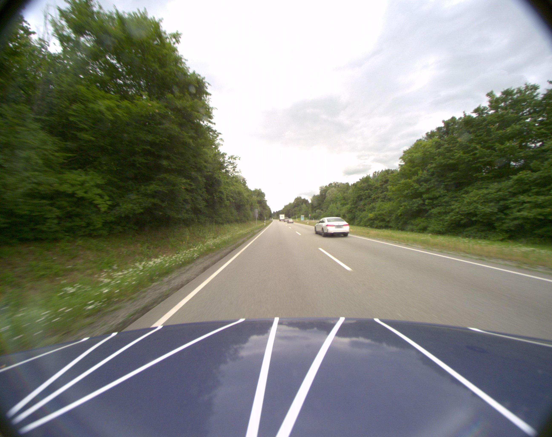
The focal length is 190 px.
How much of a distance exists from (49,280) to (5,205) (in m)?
2.09

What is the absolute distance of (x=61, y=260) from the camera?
6.05m

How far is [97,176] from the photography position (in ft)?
26.3

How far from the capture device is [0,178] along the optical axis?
16.9ft

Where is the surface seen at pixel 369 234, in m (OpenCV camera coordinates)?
(8.12, 1.24, 17.08)

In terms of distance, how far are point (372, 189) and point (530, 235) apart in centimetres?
3415

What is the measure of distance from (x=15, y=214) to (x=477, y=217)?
25.2 metres

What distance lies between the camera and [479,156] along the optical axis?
15.9 m

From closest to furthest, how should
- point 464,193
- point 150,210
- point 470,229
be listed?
point 150,210, point 470,229, point 464,193

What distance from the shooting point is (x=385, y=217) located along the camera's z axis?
28.6 m

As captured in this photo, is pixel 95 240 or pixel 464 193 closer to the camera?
pixel 95 240

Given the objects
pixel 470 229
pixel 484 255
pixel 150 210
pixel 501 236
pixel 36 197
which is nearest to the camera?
pixel 36 197

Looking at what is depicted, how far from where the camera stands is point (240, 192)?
32.1 metres

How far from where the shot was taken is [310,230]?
76.7 ft

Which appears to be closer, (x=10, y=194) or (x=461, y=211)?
(x=10, y=194)

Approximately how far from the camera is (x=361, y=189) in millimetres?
43260

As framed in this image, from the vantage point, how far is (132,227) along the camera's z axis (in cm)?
1034

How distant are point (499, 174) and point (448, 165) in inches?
147

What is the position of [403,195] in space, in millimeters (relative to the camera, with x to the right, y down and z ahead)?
(16492, -3249, 25330)

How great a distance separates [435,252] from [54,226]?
13983 mm

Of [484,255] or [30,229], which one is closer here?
[30,229]

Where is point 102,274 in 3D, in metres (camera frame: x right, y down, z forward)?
(-5.71, 1.75, 6.35)

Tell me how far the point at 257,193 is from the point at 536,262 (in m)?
73.6
